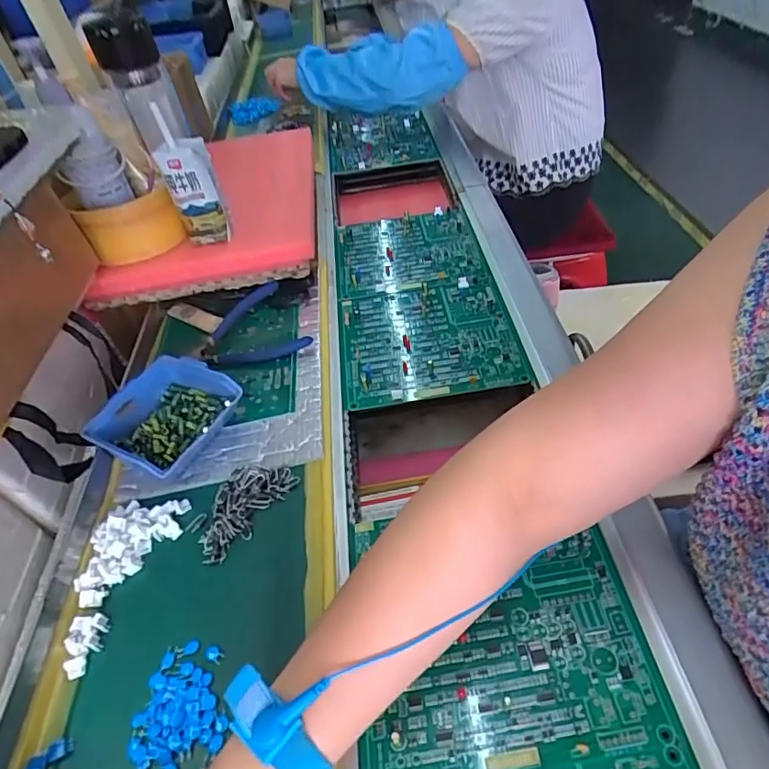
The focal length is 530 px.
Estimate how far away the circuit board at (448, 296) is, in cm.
63.6
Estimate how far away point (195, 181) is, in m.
0.554
